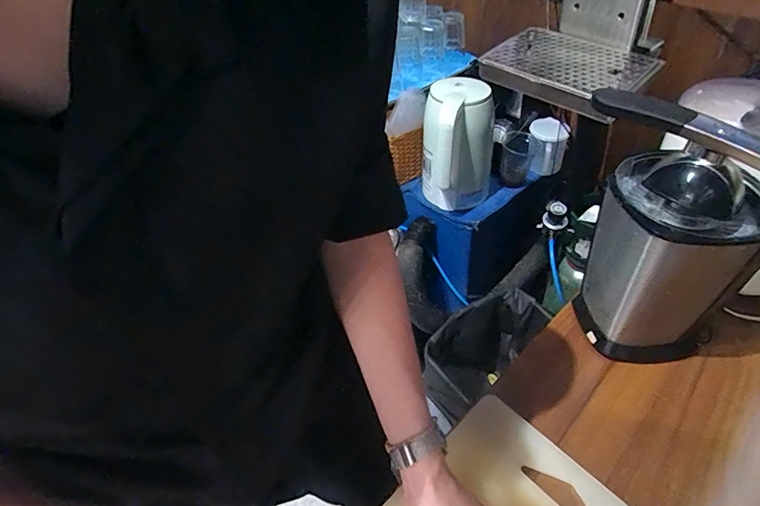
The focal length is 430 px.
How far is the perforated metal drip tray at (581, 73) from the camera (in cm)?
67.3
